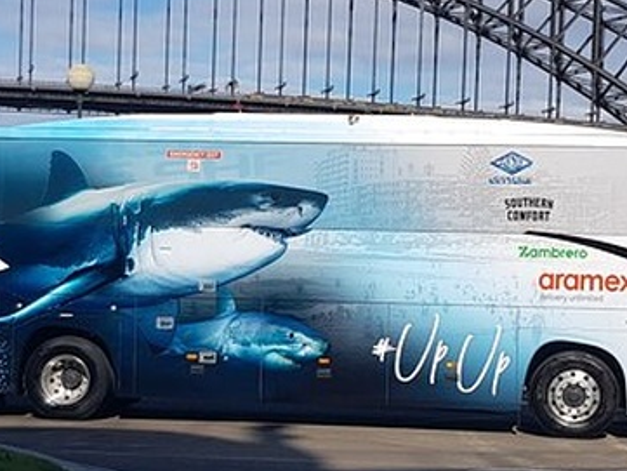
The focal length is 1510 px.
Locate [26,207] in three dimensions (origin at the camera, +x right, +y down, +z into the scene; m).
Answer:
(-3.66, -0.35, 19.44)

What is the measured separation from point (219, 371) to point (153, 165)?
8.91 feet

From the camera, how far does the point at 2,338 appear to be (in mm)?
19544

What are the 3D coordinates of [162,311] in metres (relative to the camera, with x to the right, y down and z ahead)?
(-1.91, 0.97, 19.22)

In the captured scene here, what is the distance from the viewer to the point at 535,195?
18.6m

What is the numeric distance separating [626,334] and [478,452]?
2.54 metres

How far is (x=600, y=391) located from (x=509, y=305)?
1.53 m

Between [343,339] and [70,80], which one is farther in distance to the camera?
[70,80]

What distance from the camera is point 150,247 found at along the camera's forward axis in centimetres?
1921

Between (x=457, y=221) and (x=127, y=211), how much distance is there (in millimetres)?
4185

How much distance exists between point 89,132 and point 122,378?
3156 mm

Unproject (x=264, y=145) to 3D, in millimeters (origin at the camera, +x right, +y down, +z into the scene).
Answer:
(-608, -1132, 19016)

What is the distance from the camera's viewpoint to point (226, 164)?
19058 millimetres

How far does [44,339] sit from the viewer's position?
19653mm

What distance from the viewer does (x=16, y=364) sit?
19.6 metres

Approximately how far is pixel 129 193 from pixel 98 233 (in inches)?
25.4

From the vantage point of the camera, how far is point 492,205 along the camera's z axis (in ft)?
61.1

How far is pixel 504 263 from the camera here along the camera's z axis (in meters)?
18.5

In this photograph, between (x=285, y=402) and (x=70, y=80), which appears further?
(x=70, y=80)

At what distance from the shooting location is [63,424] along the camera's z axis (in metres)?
19.2

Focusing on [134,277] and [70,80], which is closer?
[134,277]
